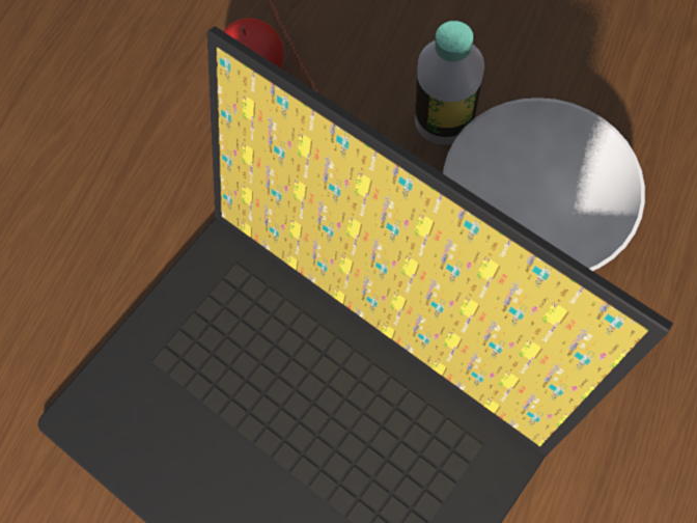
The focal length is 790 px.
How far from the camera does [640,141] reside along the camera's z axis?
2.409 ft

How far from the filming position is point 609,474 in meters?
0.63

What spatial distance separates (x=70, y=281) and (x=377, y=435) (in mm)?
310

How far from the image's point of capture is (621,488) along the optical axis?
630mm

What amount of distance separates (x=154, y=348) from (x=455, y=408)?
0.857 ft

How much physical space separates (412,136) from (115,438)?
37.9 cm

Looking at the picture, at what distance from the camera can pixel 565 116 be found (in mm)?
708

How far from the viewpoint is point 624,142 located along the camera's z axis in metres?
0.68

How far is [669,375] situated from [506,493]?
17.4cm

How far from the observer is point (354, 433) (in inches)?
25.35

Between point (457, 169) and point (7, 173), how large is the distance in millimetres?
427

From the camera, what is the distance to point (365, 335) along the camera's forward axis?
0.67 m

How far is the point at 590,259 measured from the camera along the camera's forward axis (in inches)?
26.27

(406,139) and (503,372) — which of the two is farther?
(406,139)

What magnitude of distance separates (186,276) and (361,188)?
226 millimetres

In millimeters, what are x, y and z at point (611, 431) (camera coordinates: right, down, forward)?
(217, 140, 645)

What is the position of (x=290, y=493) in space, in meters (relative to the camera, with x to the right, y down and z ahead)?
(-0.046, 0.185, 0.630)

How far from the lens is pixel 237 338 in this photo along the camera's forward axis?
2.217 ft

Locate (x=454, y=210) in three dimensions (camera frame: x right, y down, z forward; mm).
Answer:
(67, -32, 496)

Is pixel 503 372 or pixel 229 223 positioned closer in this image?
pixel 503 372
